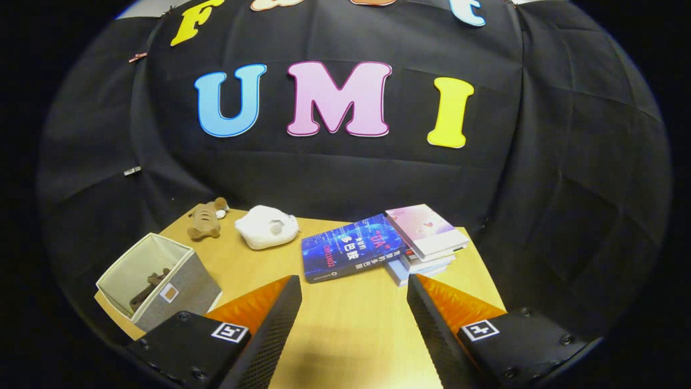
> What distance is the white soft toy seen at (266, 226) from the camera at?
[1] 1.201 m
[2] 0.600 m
2
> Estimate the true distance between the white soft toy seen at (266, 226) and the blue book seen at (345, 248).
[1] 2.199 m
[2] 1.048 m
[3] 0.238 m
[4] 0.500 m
3
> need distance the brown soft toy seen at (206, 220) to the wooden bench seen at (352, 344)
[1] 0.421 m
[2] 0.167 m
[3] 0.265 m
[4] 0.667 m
4
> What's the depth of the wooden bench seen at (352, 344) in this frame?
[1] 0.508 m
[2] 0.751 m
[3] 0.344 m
3
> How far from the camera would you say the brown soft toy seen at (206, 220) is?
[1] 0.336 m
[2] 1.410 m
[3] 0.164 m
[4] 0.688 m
4
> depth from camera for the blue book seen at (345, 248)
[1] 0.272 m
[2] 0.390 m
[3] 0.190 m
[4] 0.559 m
4
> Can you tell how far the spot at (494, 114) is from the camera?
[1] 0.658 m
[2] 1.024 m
1
